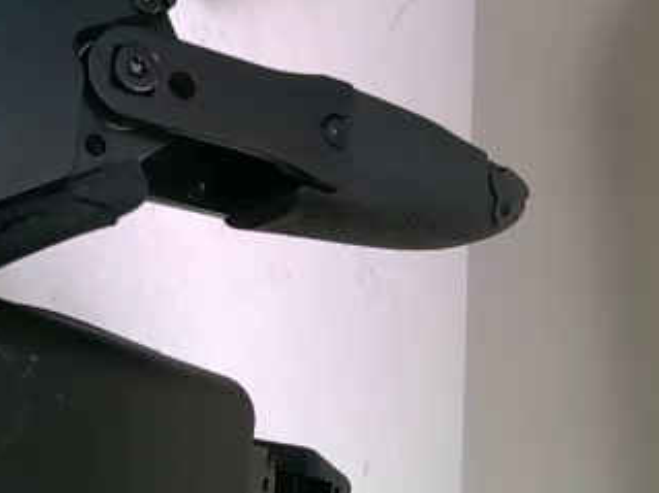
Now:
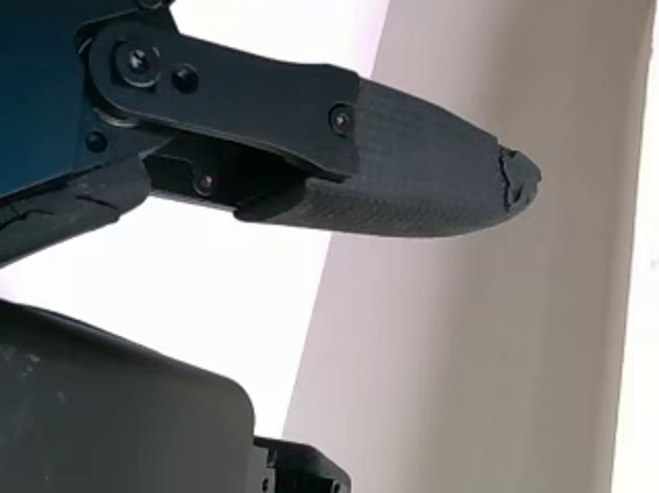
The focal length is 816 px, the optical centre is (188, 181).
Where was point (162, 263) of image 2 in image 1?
[281, 301]
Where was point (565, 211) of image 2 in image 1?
out of view
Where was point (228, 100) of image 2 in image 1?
on the gripper
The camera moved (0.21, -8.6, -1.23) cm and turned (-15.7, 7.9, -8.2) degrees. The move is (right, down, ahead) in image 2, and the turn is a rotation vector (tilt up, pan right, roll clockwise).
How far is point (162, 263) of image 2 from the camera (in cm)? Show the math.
Match in image 1: (281, 301)
Lens distortion: small
With the camera's turn undone = (281, 301) rotated by (15.7, -7.9, 8.2) degrees = (166, 80)
Disparity in y = 80 - 263 = -183 px
Pixels from centre = 80 - 181 = -101 px
Depth = (focal length * move down - pixels from centre * move ahead) / disparity = (816 * (-8.6) - (-101) * (-1.23)) / (-183) = (-7017.6 - 124.23) / (-183) = -7141.83 / (-183) = 39.0 cm
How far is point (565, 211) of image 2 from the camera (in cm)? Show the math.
Match in image 1: out of view, so can't triangulate
Depth ~ 61.8 cm
